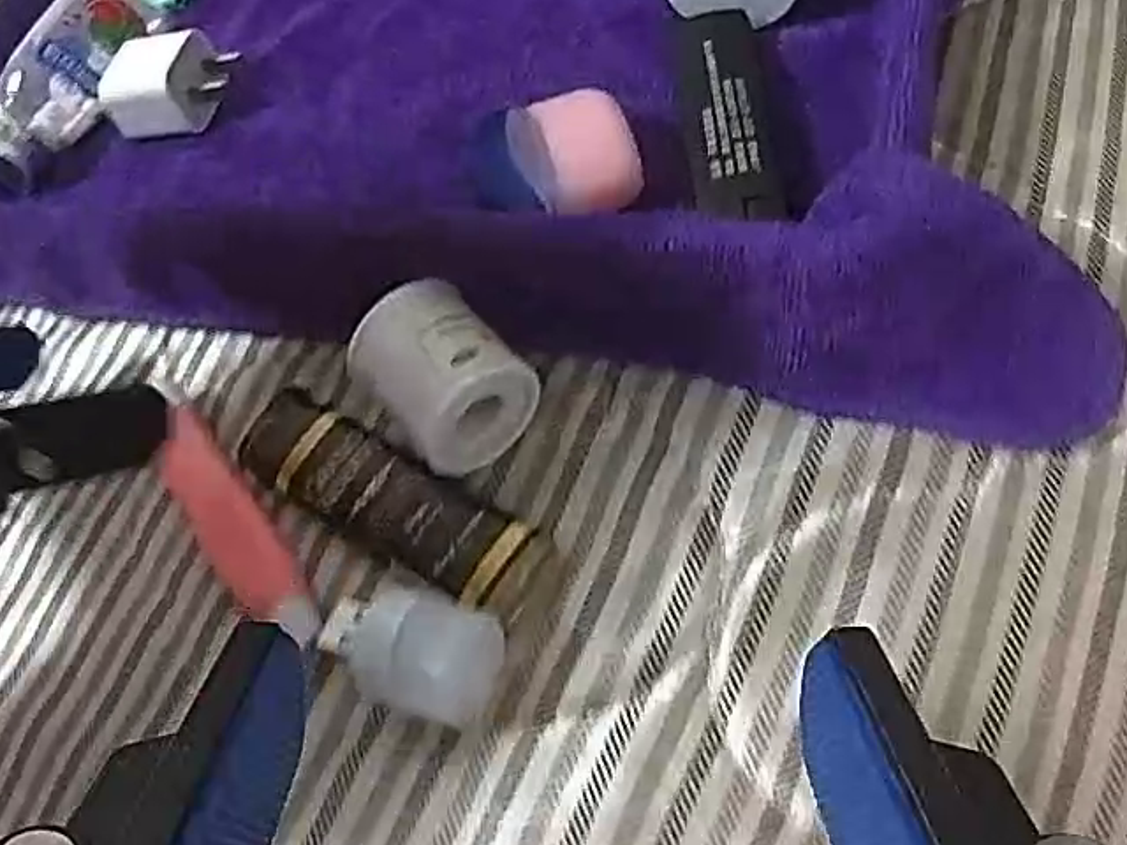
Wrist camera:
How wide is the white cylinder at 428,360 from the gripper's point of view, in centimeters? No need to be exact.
3 centimeters
